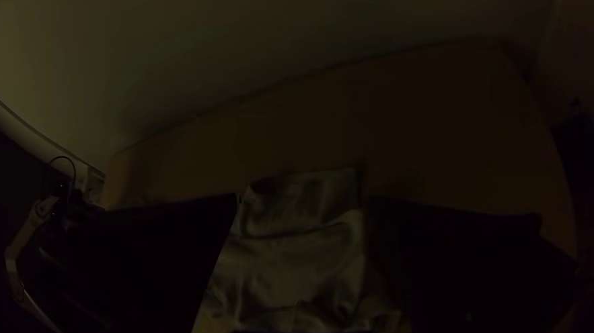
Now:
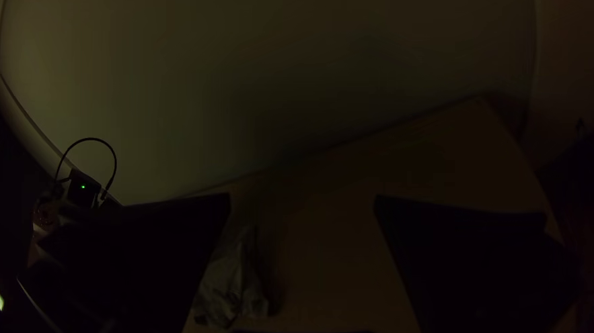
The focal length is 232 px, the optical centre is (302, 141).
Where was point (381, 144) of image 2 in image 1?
[368, 76]
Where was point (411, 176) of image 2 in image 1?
[409, 123]
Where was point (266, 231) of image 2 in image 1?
[218, 186]
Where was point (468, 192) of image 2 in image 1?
[483, 154]
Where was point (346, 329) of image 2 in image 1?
[319, 325]
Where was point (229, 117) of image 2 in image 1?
[171, 43]
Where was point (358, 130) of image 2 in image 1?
[338, 58]
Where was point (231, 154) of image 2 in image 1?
[179, 89]
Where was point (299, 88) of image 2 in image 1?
out of view
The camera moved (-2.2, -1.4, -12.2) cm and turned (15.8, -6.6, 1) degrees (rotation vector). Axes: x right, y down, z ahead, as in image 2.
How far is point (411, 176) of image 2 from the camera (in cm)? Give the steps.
Same point in image 1: (409, 123)
Lens distortion: too large to triangulate
Depth by eye ≈ 39.9 cm
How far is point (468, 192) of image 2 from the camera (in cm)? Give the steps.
Same point in image 1: (483, 154)
Lens distortion: too large to triangulate
Depth by eye ≈ 31.8 cm
